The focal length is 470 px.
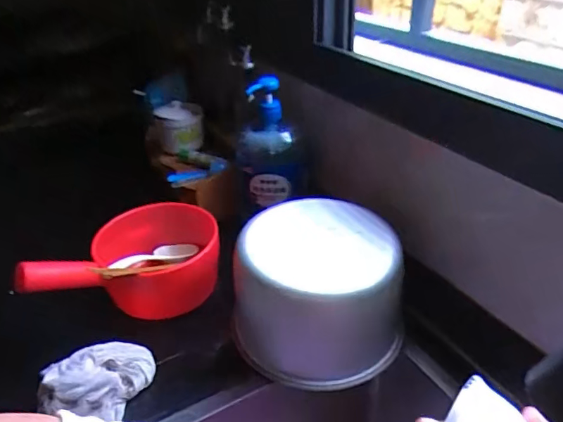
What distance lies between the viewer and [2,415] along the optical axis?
29.2 cm

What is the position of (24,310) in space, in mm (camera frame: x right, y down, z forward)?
(-989, 383, 1791)

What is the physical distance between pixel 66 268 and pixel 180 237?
213mm

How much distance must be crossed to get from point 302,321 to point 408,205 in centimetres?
25.5

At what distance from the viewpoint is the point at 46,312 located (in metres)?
1.789

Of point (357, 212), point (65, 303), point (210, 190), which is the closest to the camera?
point (357, 212)

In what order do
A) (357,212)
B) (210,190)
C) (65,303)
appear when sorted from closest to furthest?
(357,212), (210,190), (65,303)

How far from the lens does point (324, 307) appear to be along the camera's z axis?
1.717 feet

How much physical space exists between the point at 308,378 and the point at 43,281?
34.5 centimetres

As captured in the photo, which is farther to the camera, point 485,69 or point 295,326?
point 485,69

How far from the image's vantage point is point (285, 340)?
55.3 centimetres

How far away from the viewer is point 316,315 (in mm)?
531

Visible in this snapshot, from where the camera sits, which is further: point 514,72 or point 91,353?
point 514,72

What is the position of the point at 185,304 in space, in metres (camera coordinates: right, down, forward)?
(-0.129, 0.126, 0.624)

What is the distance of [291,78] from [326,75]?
67 mm

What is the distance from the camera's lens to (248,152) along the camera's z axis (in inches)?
30.33

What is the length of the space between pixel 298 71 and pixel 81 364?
51.3cm

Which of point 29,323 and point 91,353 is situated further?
point 29,323

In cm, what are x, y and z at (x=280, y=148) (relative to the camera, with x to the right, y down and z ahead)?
(-0.2, -10.3, 76.1)

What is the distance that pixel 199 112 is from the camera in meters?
0.919

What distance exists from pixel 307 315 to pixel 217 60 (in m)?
0.605

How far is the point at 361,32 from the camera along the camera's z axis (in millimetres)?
945

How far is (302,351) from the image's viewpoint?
0.555m
